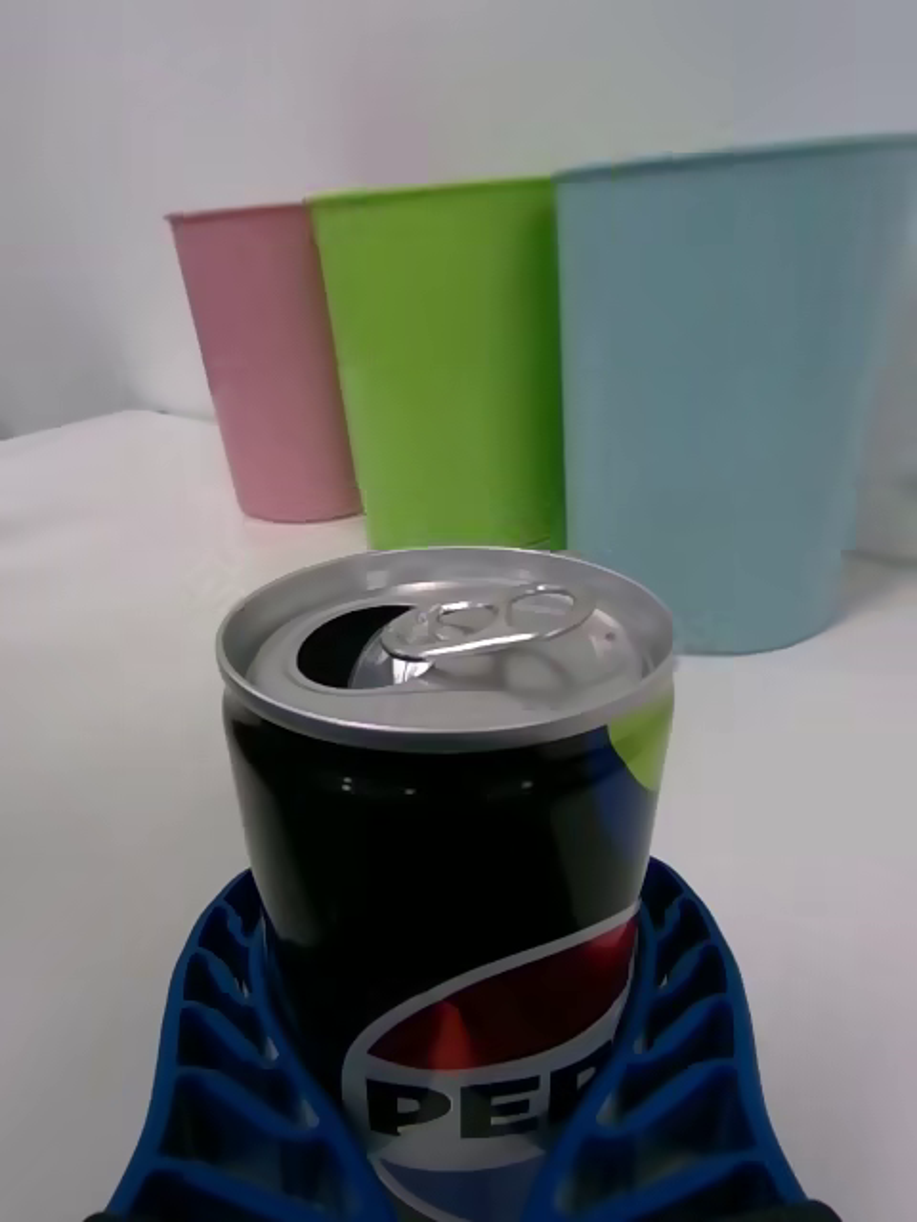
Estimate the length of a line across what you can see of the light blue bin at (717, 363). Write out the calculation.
True size ≈ 21.6 cm
Opposite edges: (737, 153), (737, 652)
Apparent size = 652 − 153 = 499 px
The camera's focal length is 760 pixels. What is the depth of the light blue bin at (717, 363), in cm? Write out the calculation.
Distance = focal length × true size / apparent size = 760 × 21.6 / 499 = 32.9 cm
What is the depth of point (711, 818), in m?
0.278
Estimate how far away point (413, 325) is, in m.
0.413
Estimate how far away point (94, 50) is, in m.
0.751
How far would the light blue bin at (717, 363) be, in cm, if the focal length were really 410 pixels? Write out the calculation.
Distance = focal length × true size / apparent size = 410 × 21.6 / 499 = 17.7 cm
